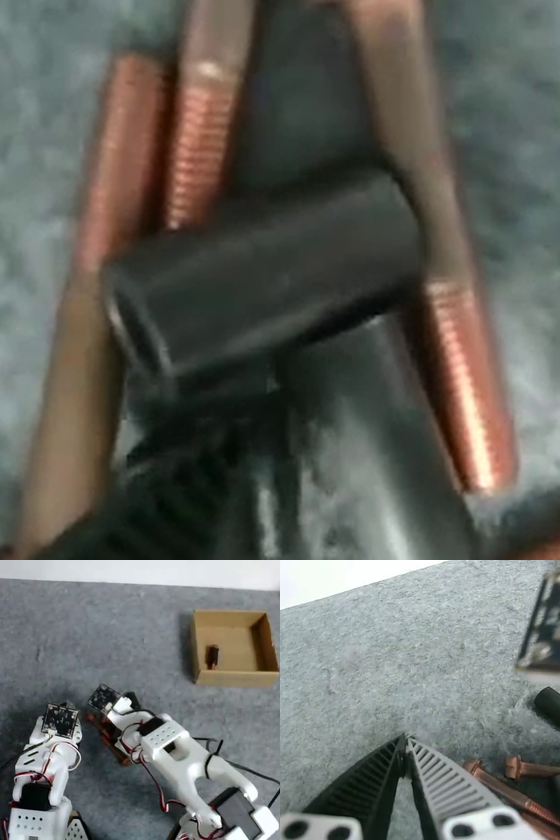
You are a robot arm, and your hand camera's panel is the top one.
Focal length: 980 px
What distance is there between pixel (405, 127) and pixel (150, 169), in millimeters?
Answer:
30mm
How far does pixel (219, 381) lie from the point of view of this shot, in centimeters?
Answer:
10.7cm
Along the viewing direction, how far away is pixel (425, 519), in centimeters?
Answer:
11.5cm
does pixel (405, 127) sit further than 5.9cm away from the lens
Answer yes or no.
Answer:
Yes
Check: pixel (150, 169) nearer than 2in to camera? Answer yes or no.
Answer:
No
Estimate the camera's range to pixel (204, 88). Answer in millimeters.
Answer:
112mm
